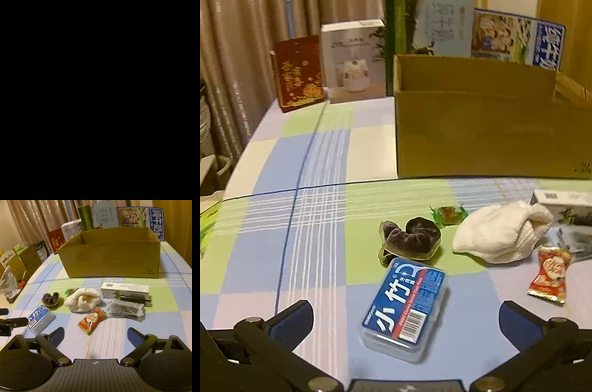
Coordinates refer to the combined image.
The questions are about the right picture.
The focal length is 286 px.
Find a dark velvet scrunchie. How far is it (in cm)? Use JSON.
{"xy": [410, 235], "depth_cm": 27.2}
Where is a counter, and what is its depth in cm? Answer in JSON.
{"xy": [323, 206], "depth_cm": 36.2}
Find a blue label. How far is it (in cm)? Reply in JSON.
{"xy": [404, 309], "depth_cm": 22.3}
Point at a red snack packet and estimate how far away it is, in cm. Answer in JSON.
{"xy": [551, 276], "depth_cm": 26.3}
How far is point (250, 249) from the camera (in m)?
0.309
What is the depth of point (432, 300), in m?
0.231
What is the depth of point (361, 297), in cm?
26.8
